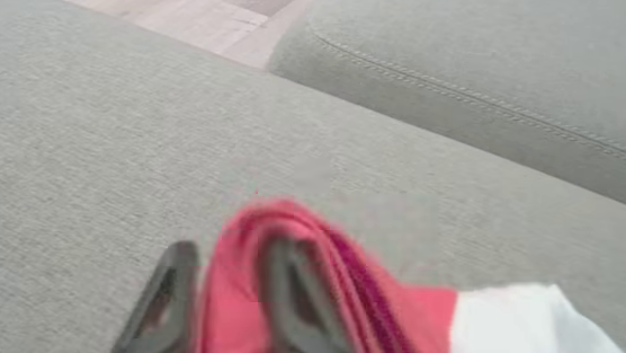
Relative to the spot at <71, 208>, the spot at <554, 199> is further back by 9.3 cm.
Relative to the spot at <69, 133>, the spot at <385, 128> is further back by 7.8 cm.
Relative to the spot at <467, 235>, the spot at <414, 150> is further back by 6.0 cm.
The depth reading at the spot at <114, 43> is 38.4 cm.
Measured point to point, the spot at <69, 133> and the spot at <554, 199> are 27.8 cm apart.
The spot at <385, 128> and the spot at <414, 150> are 2.7 cm apart.
